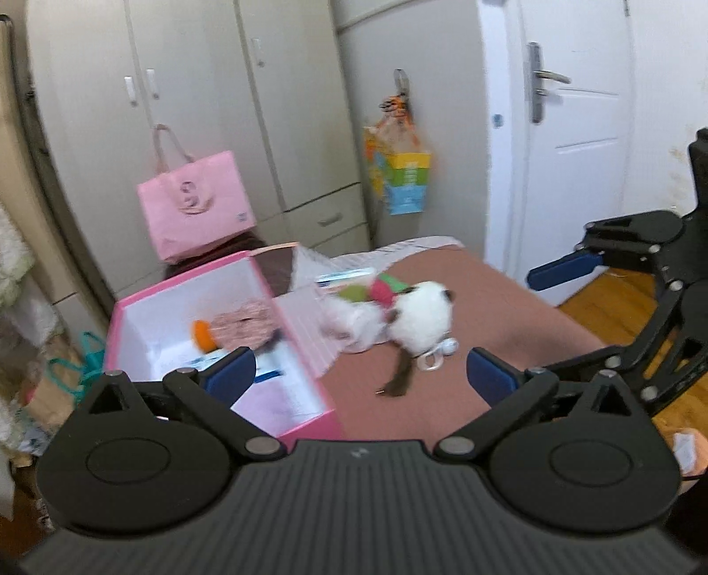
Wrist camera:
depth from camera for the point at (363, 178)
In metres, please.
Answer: The camera is 1.351 meters from the point at (363, 178).
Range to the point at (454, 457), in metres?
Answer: I'd estimate 0.058 meters.
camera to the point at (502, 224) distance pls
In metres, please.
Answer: That's 0.850 meters.
